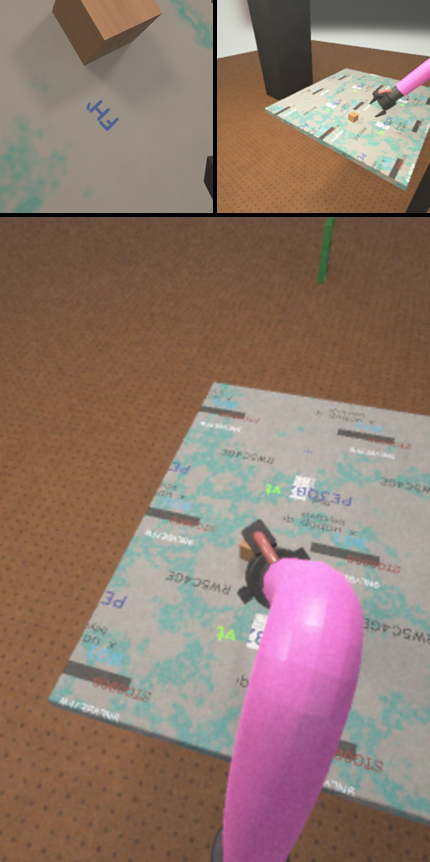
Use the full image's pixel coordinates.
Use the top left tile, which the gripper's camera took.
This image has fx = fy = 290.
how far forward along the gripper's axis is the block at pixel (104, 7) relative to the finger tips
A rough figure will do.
Close to 8 centimeters.
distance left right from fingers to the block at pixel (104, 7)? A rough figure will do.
Looks like 1 centimeter right.
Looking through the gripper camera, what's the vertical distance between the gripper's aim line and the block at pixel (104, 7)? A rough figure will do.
Jog 4 centimeters up.
